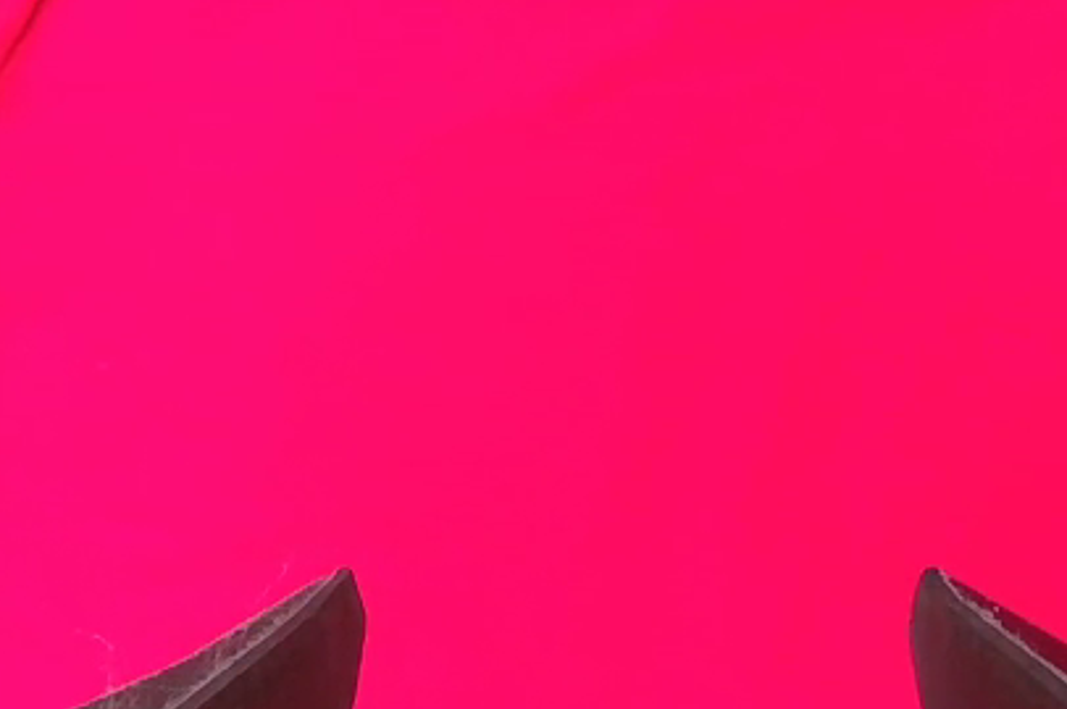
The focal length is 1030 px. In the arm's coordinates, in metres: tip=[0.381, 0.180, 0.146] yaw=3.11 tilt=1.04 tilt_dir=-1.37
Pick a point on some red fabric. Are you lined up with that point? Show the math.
Red fabric: pixel (637, 256)
Where the gripper would land if it went straight down: (817, 599)
Offset right in the picture ~ -0.048 m
Offset up in the picture ~ 0.098 m
Picture right, in the arm's axes = (cos(yaw), sin(yaw)) = (cos(3.11), sin(3.11)) = (-1.000, 0.032)
Picture up, in the arm's axes = (-sin(yaw), cos(yaw)) = (-0.032, -1.000)
Move = offset right * picture right + offset up * picture up = -0.048 * (-1.000, 0.032) + 0.098 * (-0.032, -1.000) = (0.045, -0.100) m
Target = tip + move = (0.381, 0.180) + (0.045, -0.100) = (0.426, 0.080) m
Distance to move = sqrt(0.045**2 + (-0.100)**2) = 0.110 m
Lined up (within 0.02 m)? 0.110 >= 0.02, so no
